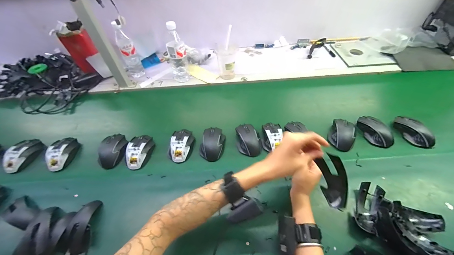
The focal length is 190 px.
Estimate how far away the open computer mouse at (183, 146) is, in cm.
61.7
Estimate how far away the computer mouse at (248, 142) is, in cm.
61.3
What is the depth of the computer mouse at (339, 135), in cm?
60.8
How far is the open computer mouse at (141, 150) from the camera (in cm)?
60.9
